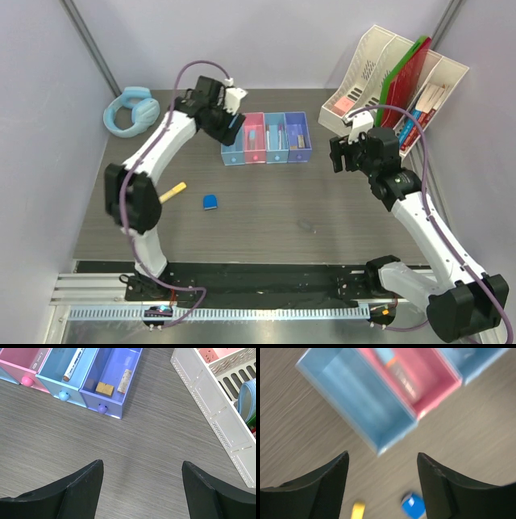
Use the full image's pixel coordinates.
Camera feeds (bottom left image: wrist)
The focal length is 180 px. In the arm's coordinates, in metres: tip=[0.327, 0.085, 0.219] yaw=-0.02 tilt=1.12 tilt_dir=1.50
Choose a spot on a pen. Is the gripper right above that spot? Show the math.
Pen: at (76, 357)
Where the gripper would land: (134, 477)
Gap right in the image: about -0.126 m
Gap up in the image: about 0.247 m
Image right, in the arm's axes = (cos(yaw), sin(yaw)) = (cos(-0.02), sin(-0.02)) = (1.000, -0.020)
Image up, in the arm's axes = (-sin(yaw), cos(yaw)) = (0.020, 1.000)
Move = gap right * image right + gap up * image up = -0.126 * (1.000, -0.020) + 0.247 * (0.020, 1.000) = (-0.121, 0.250) m
Target = tip + move = (0.327, 0.085) + (-0.121, 0.250) = (0.206, 0.335) m
Length of the move = sqrt((-0.121)^2 + 0.250^2) = 0.278 m
Lined up (within 0.02 m)? 0.278 >= 0.02, so no
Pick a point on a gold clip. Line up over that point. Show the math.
Gold clip: at (105, 388)
Where the gripper would land: (134, 477)
Gap right in the image: about -0.063 m
Gap up in the image: about 0.175 m
Image right, in the arm's axes = (cos(yaw), sin(yaw)) = (cos(-0.02), sin(-0.02)) = (1.000, -0.020)
Image up, in the arm's axes = (-sin(yaw), cos(yaw)) = (0.020, 1.000)
Move = gap right * image right + gap up * image up = -0.063 * (1.000, -0.020) + 0.175 * (0.020, 1.000) = (-0.059, 0.176) m
Target = tip + move = (0.327, 0.085) + (-0.059, 0.176) = (0.268, 0.261) m
Length of the move = sqrt((-0.059)^2 + 0.176^2) = 0.186 m
Lined up before moving (within 0.02 m)? 0.186 >= 0.02, so no
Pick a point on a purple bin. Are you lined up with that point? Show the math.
Purple bin: at (135, 366)
Where the gripper would land: (134, 477)
Gap right in the image: about -0.003 m
Gap up in the image: about 0.191 m
Image right, in the arm's axes = (cos(yaw), sin(yaw)) = (cos(-0.02), sin(-0.02)) = (1.000, -0.020)
Image up, in the arm's axes = (-sin(yaw), cos(yaw)) = (0.020, 1.000)
Move = gap right * image right + gap up * image up = -0.003 * (1.000, -0.020) + 0.191 * (0.020, 1.000) = (0.001, 0.191) m
Target = tip + move = (0.327, 0.085) + (0.001, 0.191) = (0.328, 0.276) m
Length of the move = sqrt(0.001^2 + 0.191^2) = 0.191 m
Lined up (within 0.02 m)? 0.191 >= 0.02, so no
